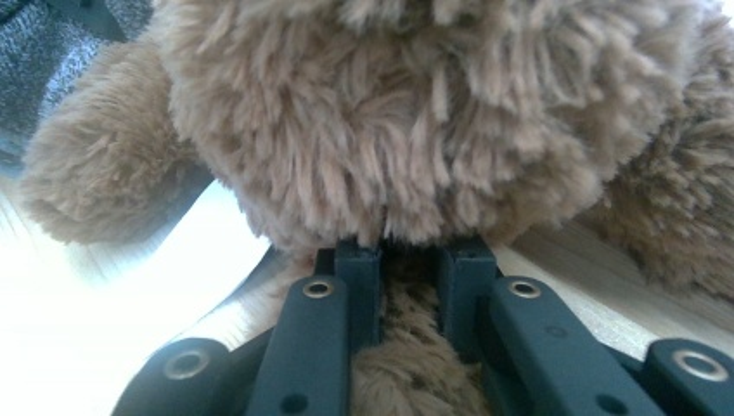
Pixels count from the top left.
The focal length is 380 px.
[request] Which one is less deep in the scene, pixel [390, 33] or pixel [435, 278]?
[reply] pixel [390, 33]
[request] Guess how far the fur near [407, 122] is from the lens.
[reply] about 0.068 meters
[request] Of the two, pixel [374, 49] and pixel [263, 264], which one is farther back?
[reply] pixel [263, 264]
